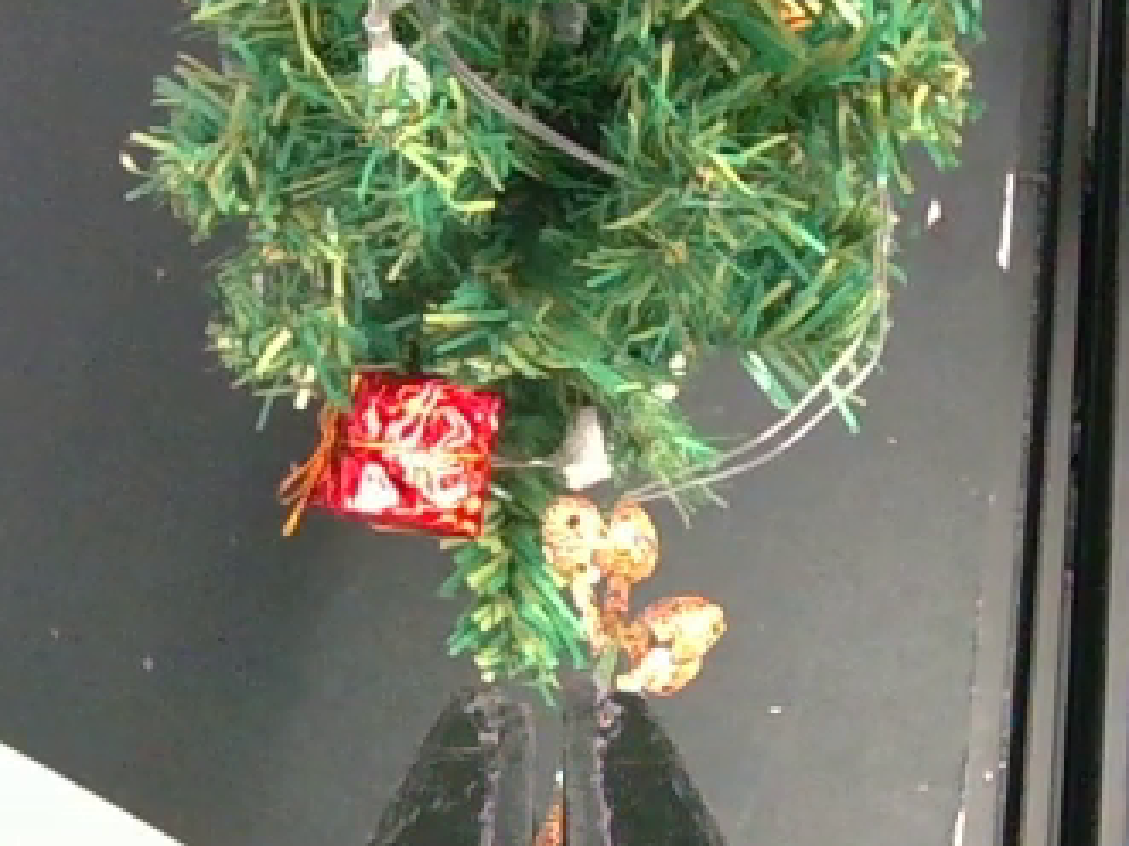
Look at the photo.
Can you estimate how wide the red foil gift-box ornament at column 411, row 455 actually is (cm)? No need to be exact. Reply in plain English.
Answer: I'd say 4 cm.
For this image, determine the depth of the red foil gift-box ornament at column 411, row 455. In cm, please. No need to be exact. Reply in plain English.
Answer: It's roughly 29 cm from the lens.
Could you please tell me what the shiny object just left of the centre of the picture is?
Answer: A red foil gift-box ornament
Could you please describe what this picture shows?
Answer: A small artificial Christmas tree with ornaments and a clear light wire lies on a dark surface, with the dark jaws of a gripper at the bottom edge.
